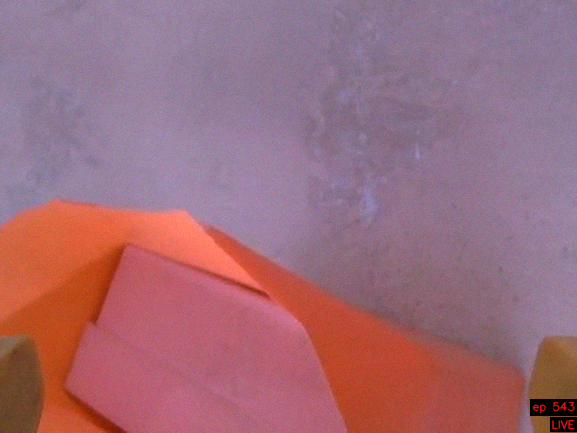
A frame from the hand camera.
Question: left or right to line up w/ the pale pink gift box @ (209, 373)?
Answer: left

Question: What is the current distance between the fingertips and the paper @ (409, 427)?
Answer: around 86 millimetres

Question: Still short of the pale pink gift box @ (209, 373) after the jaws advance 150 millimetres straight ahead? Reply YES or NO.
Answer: NO

